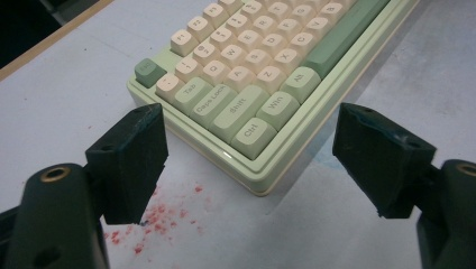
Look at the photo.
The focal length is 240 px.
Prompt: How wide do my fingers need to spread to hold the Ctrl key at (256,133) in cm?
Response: 2.2 cm

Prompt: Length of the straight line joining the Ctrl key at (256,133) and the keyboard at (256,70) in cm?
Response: 5.3 cm

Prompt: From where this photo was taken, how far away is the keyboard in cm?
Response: 16.6 cm

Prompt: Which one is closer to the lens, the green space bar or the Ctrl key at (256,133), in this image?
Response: the Ctrl key

